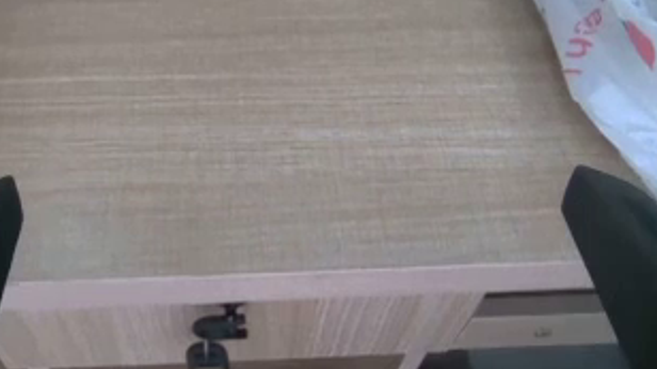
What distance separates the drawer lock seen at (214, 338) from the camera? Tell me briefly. The camera is separated from the drawer lock seen at (214, 338) by 36.2 cm.
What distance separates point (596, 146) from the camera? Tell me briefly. The camera is separated from point (596, 146) by 40.2 cm.
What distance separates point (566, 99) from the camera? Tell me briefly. The camera is separated from point (566, 99) by 41.9 cm.
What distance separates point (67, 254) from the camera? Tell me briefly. The camera is separated from point (67, 254) by 31.6 cm.
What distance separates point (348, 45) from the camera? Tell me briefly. The camera is separated from point (348, 45) by 42.4 cm.
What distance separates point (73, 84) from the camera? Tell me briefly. The camera is separated from point (73, 84) by 37.8 cm.
